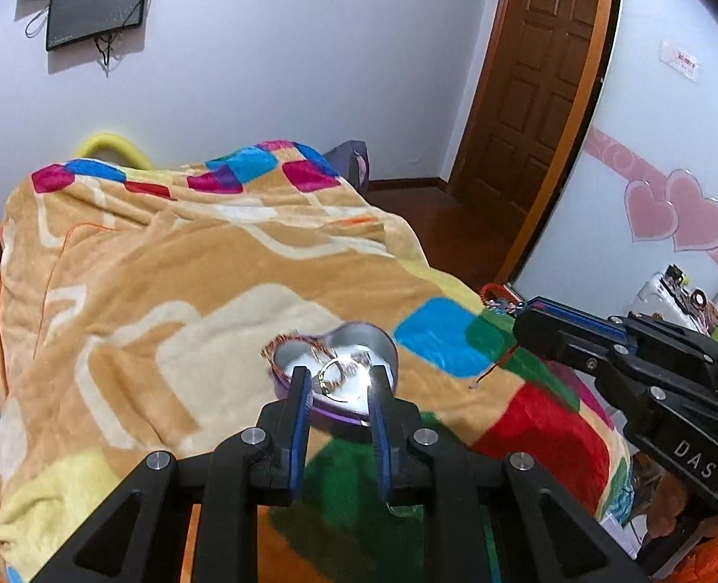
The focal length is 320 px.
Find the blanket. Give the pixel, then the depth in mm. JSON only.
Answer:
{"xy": [186, 300], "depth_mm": 276}

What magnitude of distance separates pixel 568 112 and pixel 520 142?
0.380m

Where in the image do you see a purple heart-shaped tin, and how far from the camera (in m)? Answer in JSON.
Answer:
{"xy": [341, 418], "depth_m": 0.203}

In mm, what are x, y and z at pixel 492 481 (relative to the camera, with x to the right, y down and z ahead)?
(35, 48, 65)

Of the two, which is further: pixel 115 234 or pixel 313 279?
pixel 115 234

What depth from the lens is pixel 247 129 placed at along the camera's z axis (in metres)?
1.226

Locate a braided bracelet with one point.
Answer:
(284, 349)

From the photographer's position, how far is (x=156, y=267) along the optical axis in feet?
0.928

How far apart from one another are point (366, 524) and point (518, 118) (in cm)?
202.2

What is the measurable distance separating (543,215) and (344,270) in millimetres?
1008

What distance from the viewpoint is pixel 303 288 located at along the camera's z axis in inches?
13.18

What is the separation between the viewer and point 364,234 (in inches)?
20.82

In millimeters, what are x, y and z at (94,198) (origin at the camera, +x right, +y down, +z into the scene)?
(-449, -164, 384)

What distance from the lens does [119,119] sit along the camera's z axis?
841 millimetres

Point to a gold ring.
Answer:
(333, 377)

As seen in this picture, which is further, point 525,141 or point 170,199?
point 525,141

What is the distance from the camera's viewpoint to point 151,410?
0.197 m

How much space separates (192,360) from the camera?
9.51 inches

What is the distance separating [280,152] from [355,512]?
719 mm

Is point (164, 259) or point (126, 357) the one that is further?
point (164, 259)

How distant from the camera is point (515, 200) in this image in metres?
1.721
